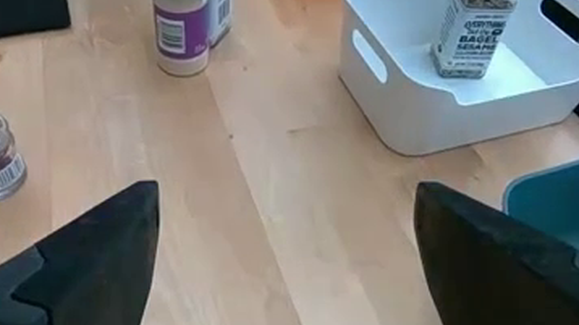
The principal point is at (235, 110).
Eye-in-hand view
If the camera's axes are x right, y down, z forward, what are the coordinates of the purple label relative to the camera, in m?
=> (-0.047, -0.068, 0.435)
